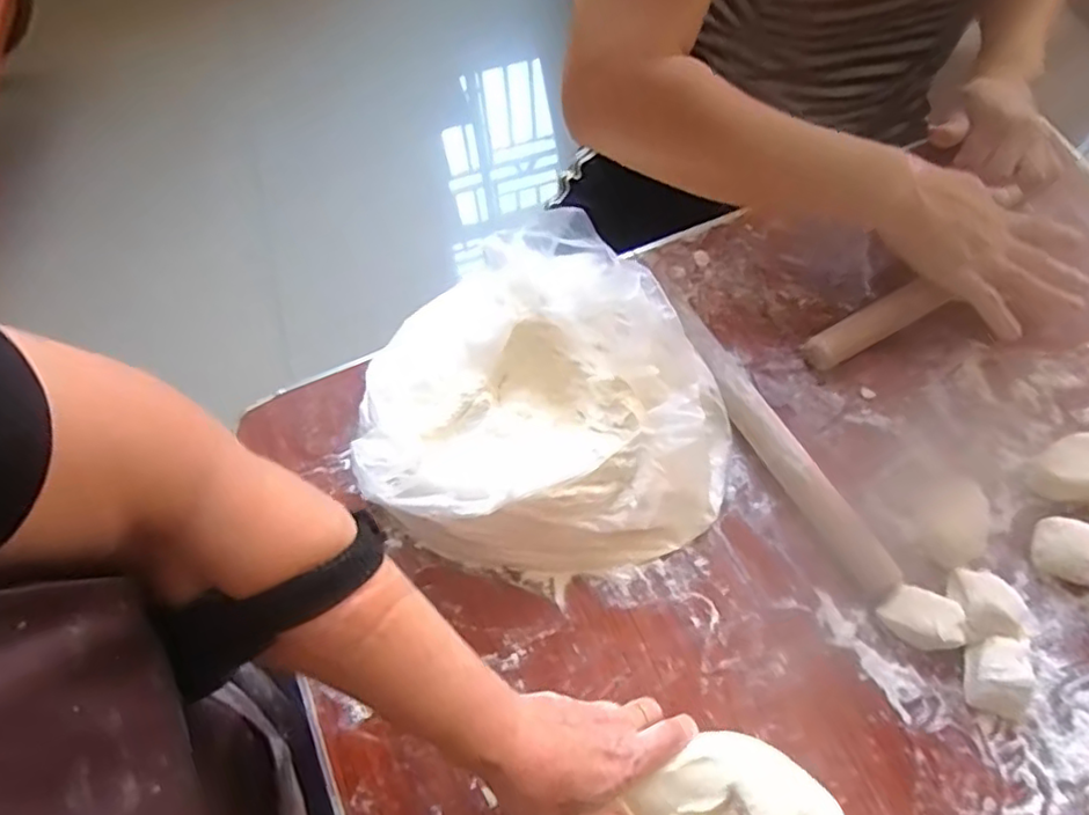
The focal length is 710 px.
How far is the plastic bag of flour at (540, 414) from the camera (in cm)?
48.7
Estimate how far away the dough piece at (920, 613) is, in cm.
45.3
